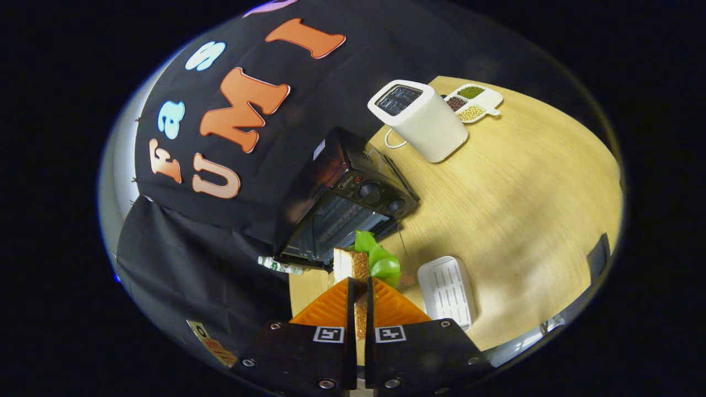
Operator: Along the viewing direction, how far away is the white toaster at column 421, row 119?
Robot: roughly 25.9cm
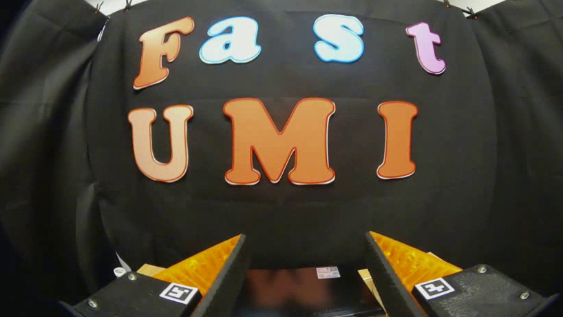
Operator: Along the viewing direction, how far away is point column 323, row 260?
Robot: roughly 69.0cm
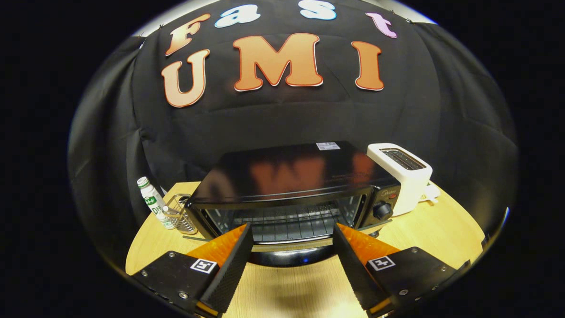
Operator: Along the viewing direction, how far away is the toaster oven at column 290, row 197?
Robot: roughly 16.7cm
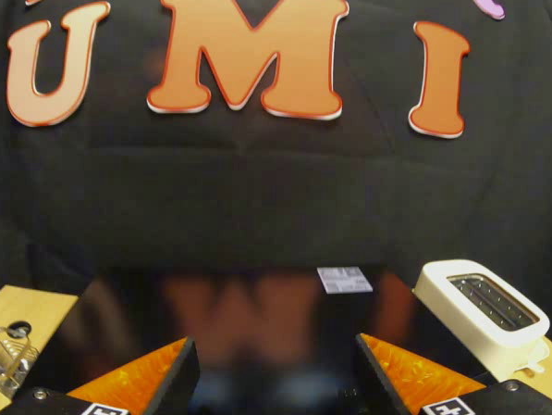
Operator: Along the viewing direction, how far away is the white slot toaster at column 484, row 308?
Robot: roughly 25.7cm
